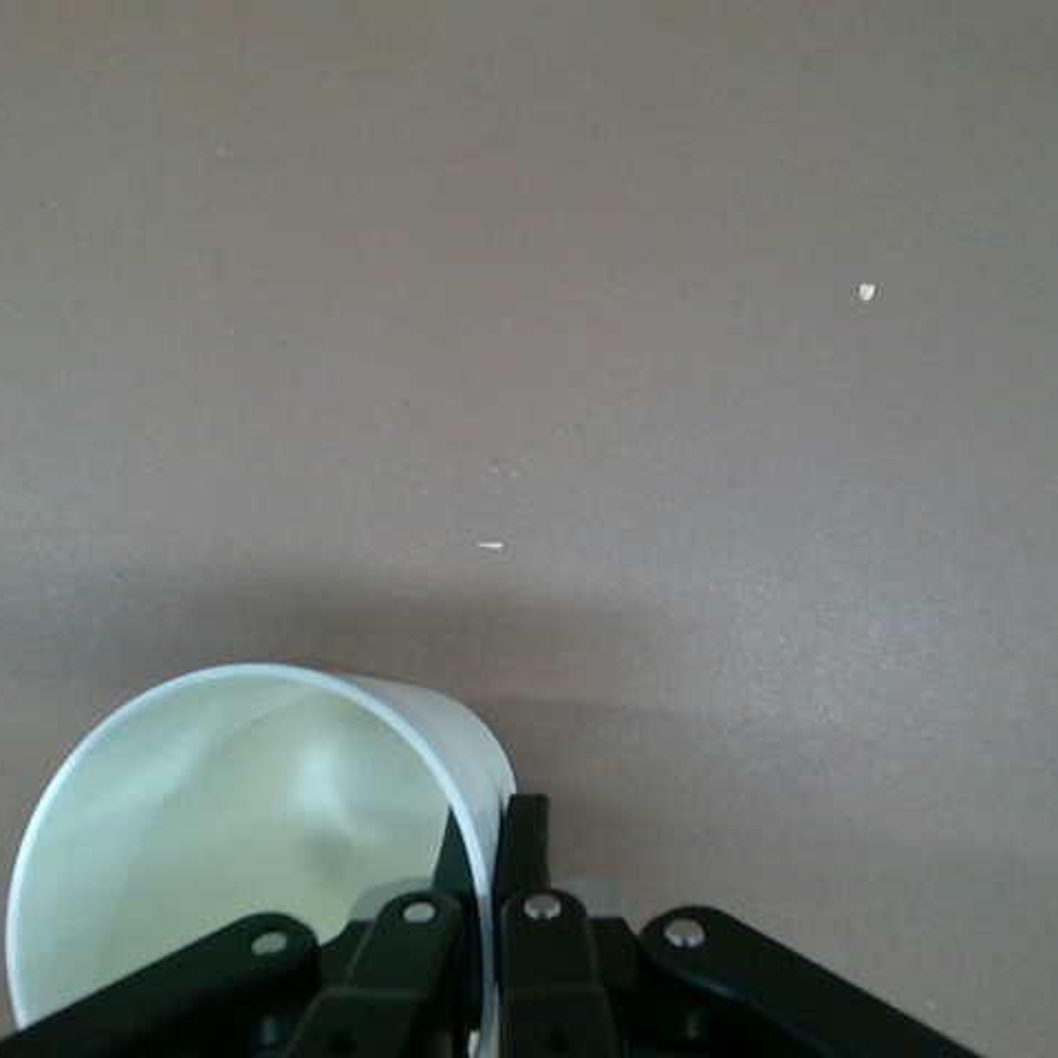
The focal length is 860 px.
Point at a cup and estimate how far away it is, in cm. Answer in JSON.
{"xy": [250, 787], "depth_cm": 18.6}
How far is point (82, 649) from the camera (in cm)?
23.3
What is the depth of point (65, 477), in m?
0.239
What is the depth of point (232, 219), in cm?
24.6
